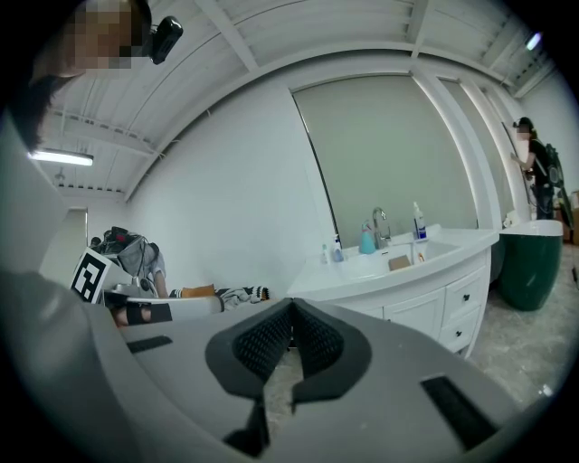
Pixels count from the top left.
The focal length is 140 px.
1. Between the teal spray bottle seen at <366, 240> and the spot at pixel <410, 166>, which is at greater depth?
the spot at pixel <410, 166>
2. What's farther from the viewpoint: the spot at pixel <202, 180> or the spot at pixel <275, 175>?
the spot at pixel <202, 180>
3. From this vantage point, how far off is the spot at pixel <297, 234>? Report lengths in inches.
39.9 inches
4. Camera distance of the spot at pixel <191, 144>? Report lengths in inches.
53.5 inches
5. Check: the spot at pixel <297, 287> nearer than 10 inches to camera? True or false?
false
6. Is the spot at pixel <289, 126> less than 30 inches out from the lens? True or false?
false
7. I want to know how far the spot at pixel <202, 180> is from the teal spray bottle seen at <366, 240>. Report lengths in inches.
64.2 inches
